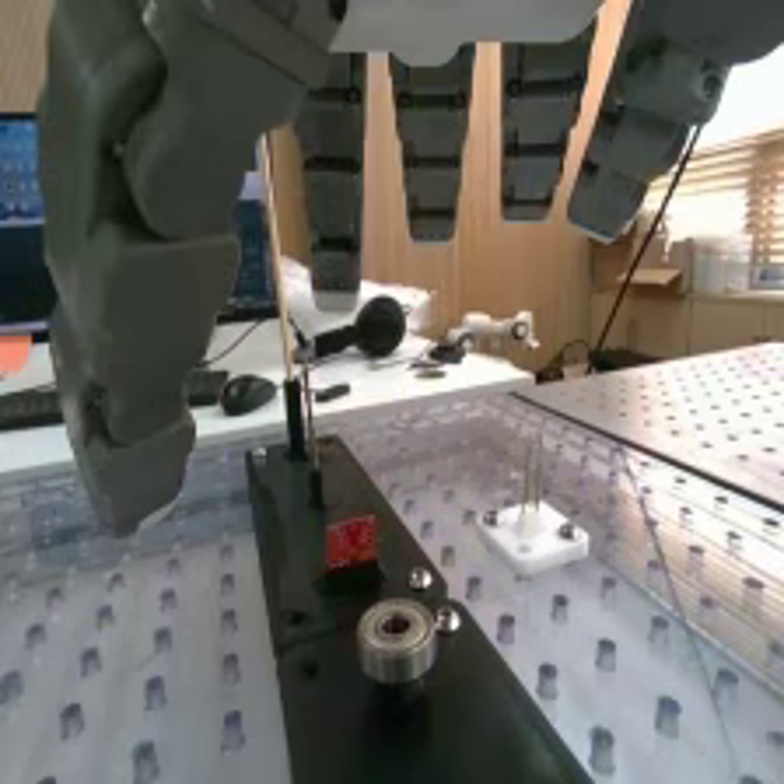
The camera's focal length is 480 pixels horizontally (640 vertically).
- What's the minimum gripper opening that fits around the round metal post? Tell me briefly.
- Just about 2.2cm.
